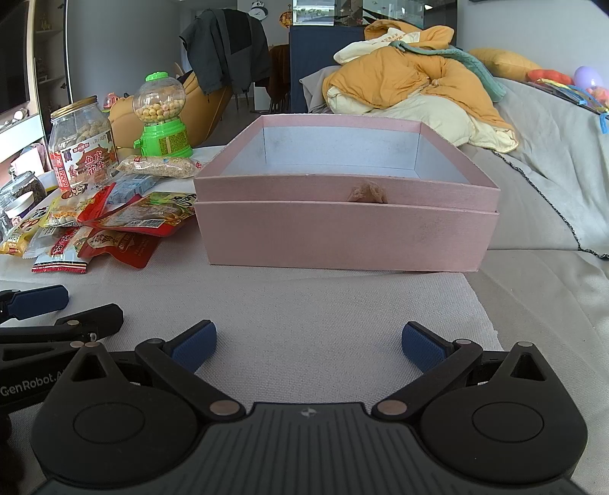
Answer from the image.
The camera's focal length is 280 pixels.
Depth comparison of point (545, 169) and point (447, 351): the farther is point (545, 169).
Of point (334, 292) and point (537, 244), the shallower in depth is point (334, 292).
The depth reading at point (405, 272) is 18.7 cm.
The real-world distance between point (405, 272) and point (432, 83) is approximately 84.8 cm.
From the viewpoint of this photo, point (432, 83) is 72.2 cm away.
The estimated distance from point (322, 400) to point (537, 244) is 48.7 cm.
